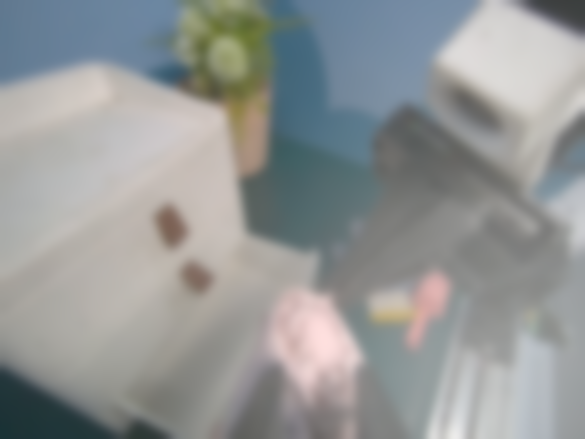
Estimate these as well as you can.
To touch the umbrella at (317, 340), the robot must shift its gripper 0.0cm left, 0.5cm up and 0.7cm forward.
